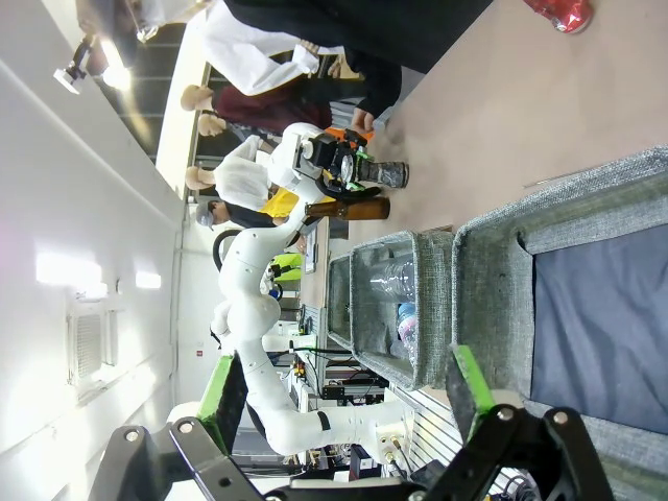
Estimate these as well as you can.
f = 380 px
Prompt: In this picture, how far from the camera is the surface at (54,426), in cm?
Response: 183 cm.

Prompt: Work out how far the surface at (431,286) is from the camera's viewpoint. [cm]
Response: 47 cm.

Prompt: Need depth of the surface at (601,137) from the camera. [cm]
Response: 28 cm.

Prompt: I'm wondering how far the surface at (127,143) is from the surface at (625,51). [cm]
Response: 394 cm.

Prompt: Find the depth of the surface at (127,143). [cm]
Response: 327 cm.

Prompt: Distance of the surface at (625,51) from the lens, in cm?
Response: 23 cm.

